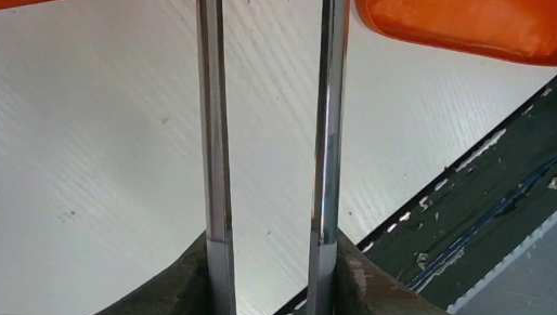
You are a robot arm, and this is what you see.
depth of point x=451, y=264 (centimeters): 35.9
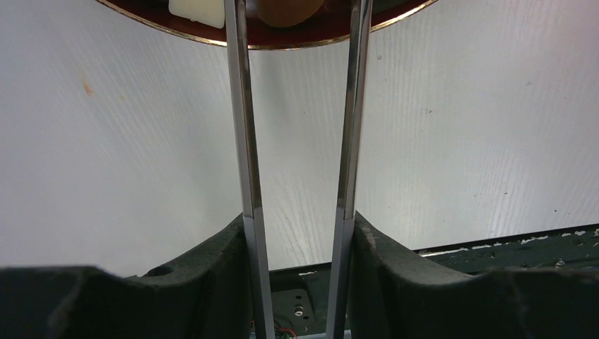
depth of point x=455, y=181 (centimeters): 24.3
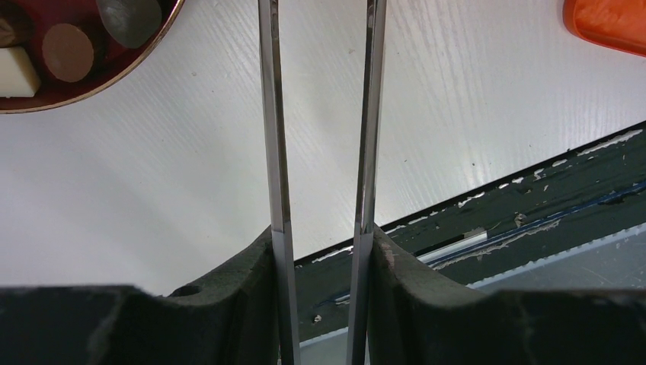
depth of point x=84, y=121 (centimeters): 22.7
